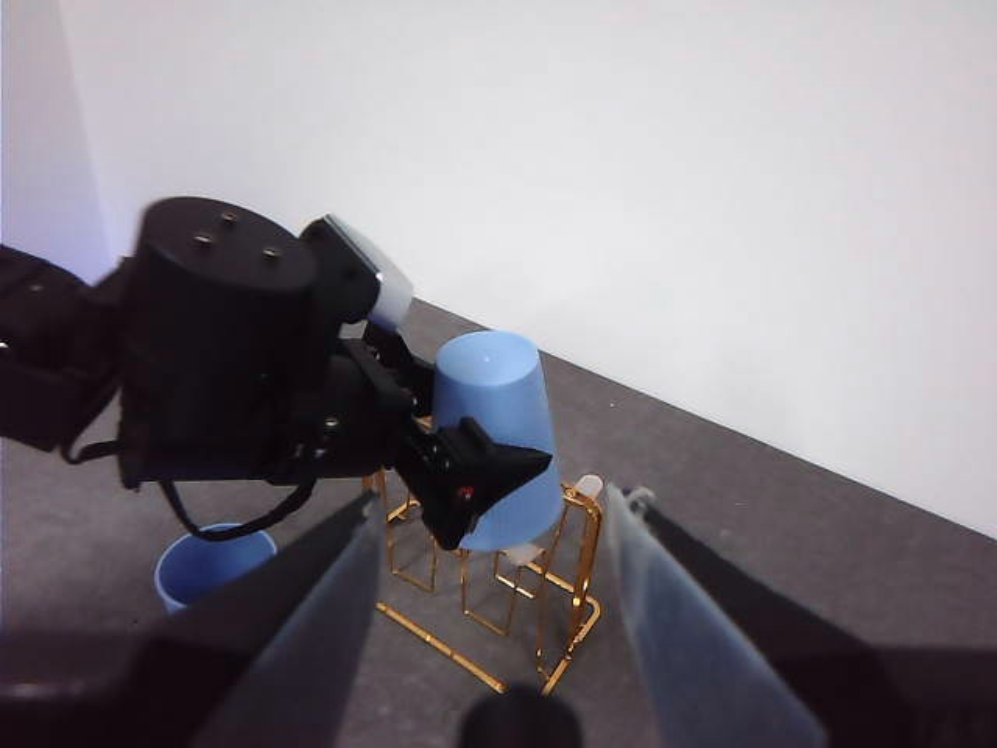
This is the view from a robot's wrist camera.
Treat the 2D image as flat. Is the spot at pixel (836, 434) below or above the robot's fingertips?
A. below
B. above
B.
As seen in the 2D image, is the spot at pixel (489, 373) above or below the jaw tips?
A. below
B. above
B.
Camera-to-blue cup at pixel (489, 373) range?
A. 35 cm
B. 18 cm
A.
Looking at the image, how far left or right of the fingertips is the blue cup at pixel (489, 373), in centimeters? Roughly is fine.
Left 1 cm.
